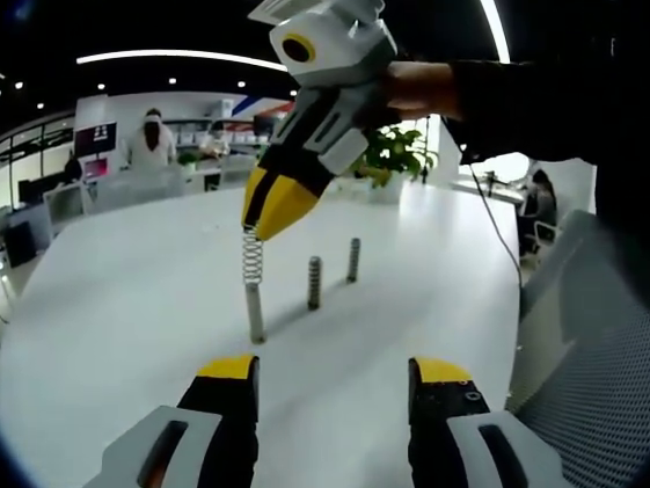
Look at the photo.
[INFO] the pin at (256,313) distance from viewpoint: 200 mm.
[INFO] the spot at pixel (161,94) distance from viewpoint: 3139 mm.
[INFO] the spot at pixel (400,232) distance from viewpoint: 566 mm.
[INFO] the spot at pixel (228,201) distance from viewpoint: 861 mm.
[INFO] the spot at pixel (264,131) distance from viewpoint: 3756 mm.
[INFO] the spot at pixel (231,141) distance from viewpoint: 3991 mm.
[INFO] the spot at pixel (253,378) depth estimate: 86 mm.
